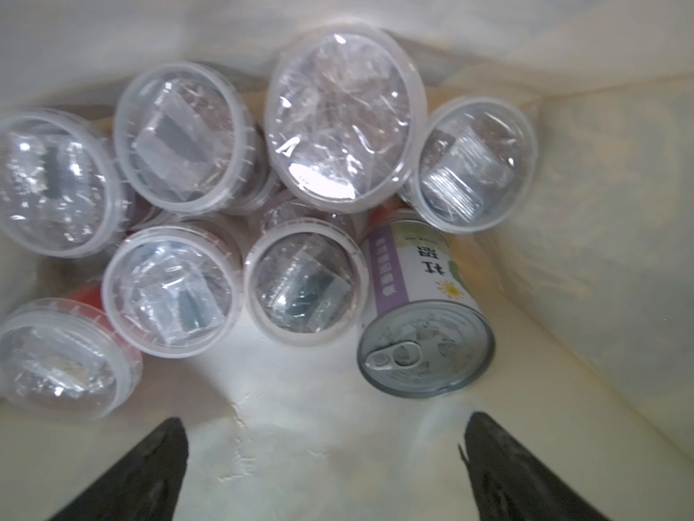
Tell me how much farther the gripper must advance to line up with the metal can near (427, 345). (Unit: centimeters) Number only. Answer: 5.8
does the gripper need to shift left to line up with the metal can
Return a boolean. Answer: false
